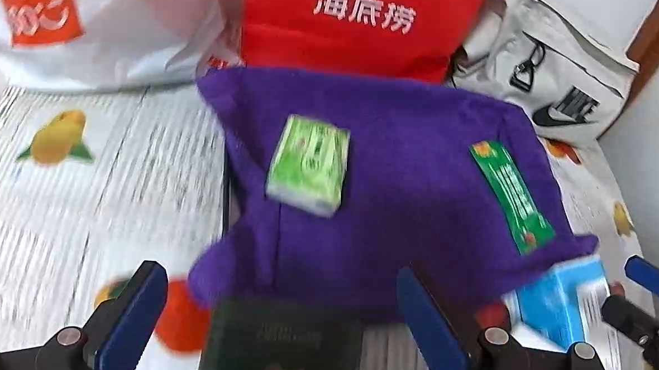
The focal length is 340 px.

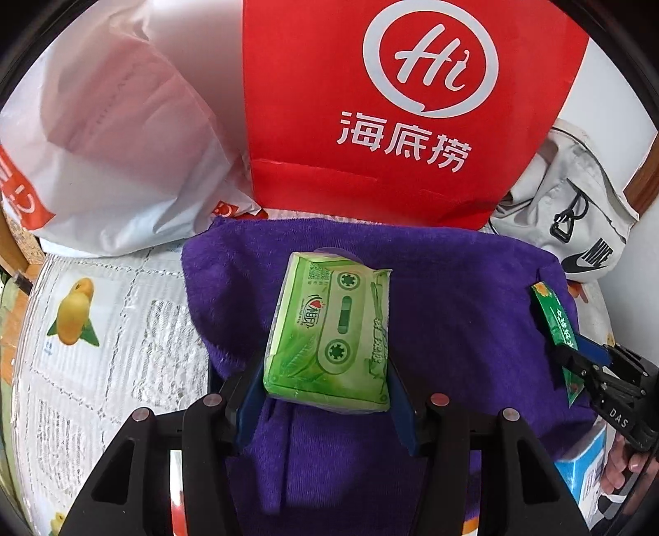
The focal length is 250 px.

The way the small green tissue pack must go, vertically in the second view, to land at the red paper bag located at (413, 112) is up.
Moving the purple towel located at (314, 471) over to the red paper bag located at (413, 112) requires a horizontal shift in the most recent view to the right.
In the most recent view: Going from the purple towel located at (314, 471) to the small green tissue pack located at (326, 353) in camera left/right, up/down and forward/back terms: 0.7 centimetres to the right, 8.6 centimetres up and 2.8 centimetres back.
